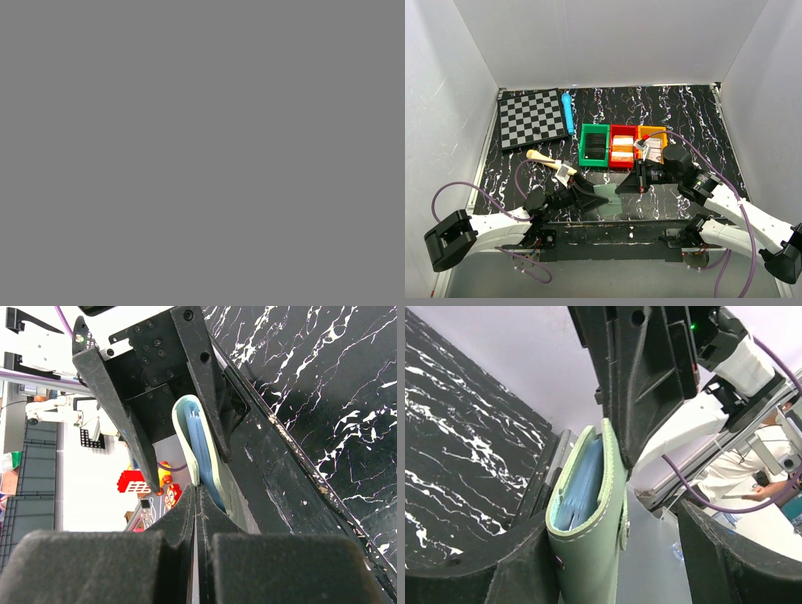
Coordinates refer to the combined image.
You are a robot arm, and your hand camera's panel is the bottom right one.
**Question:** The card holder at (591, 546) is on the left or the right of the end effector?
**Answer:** left

